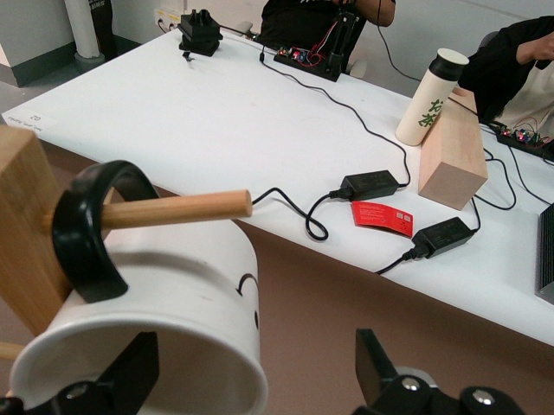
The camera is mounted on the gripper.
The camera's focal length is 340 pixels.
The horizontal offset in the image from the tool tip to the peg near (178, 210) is 24 millimetres to the left.
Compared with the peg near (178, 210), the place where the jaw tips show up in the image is lower.
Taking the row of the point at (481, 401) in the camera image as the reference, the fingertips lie above it.
